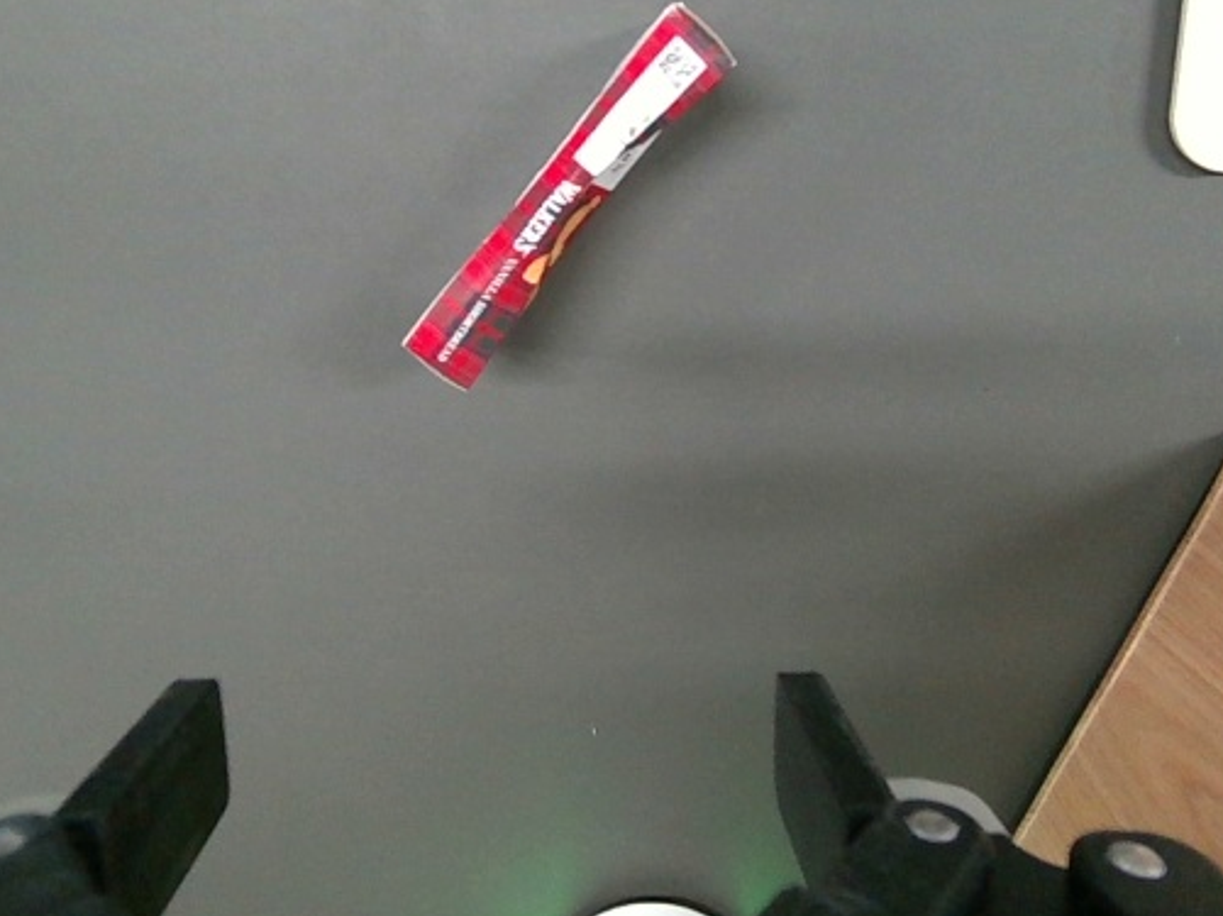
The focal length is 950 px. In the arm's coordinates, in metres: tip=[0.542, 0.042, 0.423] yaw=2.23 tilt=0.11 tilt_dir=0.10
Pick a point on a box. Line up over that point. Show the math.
Box: pixel (567, 201)
Going straight down, the gripper lands at: (579, 285)
Gap right in the image ≈ -0.002 m
Gap up in the image ≈ 0.058 m
Image right, in the arm's axes = (cos(yaw), sin(yaw)) = (cos(2.23), sin(2.23)) = (-0.612, 0.790)
Image up, in the arm's axes = (-sin(yaw), cos(yaw)) = (-0.790, -0.612)
Move = gap right × image right + gap up × image up = -0.002 × (-0.612, 0.790) + 0.058 × (-0.790, -0.612) = (-0.045, -0.037) m
Target = tip + move = (0.542, 0.042) + (-0.045, -0.037) = (0.497, 0.005) m
Length of the move = √((-0.045)² + (-0.037)²) = 0.058 m
Lined up before the move (within 0.02 m)? 0.058 ≥ 0.02, so no
